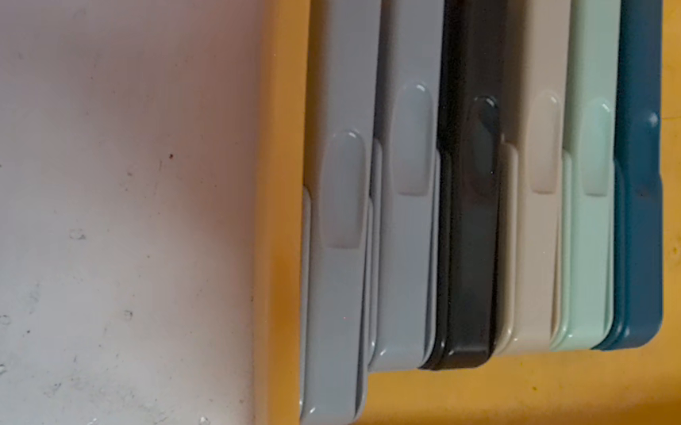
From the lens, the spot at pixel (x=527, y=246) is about 20.2cm away.
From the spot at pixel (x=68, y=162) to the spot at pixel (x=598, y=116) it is 19.2cm.
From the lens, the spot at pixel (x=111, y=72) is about 17.8cm away.
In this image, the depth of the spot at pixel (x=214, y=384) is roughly 18.4cm.
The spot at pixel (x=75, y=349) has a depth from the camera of 16.6cm.
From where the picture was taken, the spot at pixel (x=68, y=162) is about 17.0cm away.
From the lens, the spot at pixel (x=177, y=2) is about 18.9cm away.
